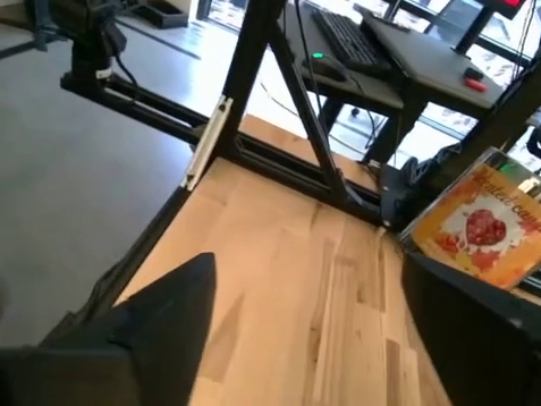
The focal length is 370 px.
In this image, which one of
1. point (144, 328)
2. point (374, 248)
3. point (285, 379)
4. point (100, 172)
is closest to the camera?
point (144, 328)

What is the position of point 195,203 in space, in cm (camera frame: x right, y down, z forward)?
(-10.7, 0.1, 53.1)

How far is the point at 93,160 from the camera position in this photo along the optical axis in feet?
5.572

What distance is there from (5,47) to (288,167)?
2.262 metres

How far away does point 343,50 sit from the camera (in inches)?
39.88

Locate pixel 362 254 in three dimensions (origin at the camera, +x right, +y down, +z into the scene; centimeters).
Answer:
(14.5, 8.1, 57.1)

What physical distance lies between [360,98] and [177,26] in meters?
2.764

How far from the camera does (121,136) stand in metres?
1.883

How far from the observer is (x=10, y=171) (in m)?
1.492

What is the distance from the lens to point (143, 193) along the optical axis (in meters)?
1.654

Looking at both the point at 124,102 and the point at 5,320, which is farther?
the point at 5,320

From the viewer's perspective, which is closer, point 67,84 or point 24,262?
point 67,84

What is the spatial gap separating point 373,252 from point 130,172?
4.648 ft

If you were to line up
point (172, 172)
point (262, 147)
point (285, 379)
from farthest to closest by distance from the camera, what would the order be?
1. point (172, 172)
2. point (262, 147)
3. point (285, 379)

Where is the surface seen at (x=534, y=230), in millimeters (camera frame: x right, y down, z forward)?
(154, 16, 206)

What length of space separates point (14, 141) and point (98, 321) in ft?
6.293

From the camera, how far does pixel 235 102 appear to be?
0.563m

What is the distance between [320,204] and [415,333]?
250 millimetres

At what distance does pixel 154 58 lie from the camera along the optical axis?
2.584 m

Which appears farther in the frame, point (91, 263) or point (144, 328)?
point (91, 263)

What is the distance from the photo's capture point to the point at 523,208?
0.205 m

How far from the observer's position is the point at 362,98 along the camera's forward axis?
92.2cm

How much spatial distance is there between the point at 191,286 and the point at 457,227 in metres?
0.195
